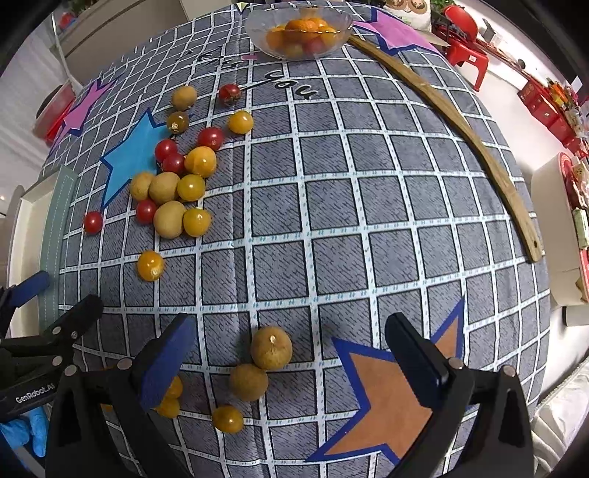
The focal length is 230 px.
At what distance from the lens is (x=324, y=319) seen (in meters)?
0.139

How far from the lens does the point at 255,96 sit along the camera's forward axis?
0.182 meters

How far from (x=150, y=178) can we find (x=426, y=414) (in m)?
0.289

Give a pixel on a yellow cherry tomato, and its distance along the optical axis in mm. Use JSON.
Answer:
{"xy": [227, 418], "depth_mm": 114}

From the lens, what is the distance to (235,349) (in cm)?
13.8

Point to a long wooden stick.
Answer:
(478, 154)

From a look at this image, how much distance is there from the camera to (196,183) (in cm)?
15.0

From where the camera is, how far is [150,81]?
21.6 centimetres

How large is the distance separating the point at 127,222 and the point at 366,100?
251 mm

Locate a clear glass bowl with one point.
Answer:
(298, 29)

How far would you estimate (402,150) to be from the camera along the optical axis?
0.159 meters

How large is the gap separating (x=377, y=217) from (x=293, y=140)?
0.294ft

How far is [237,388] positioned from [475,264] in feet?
0.639

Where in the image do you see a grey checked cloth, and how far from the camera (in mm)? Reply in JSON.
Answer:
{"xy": [368, 205], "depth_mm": 152}

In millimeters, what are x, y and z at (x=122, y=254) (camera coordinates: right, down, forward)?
(-146, 3, 159)

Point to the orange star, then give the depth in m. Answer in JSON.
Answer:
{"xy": [390, 400], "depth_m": 0.122}

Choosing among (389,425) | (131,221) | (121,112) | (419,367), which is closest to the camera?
(419,367)

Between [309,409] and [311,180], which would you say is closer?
[309,409]

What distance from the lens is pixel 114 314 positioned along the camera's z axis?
149 mm

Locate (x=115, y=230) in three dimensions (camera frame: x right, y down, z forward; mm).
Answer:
(-163, -19, 166)

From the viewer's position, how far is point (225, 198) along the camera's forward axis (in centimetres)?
16.1

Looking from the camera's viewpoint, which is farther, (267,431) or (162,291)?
(162,291)
